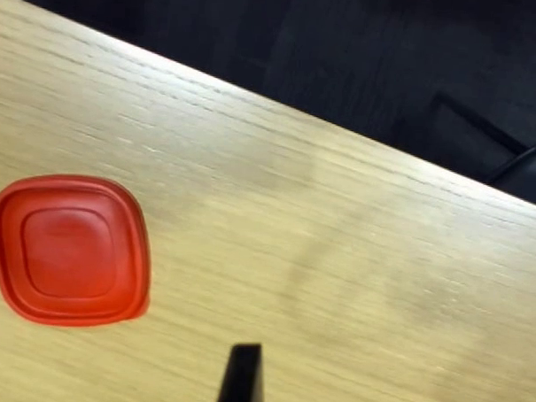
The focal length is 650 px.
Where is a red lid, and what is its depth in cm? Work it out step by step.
Position in the image: (66, 220)
Endpoints: (64, 175), (74, 325)
Size in the image = √((74 - 64)² + (325 - 175)²) = 150 px
Real size ≈ 11.3 cm
Depth = focal length · real size / size in the image = 650 · 11.3 / 150 = 49.0 cm
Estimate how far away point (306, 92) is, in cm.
119.2
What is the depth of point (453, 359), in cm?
50.6
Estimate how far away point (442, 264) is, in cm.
48.3
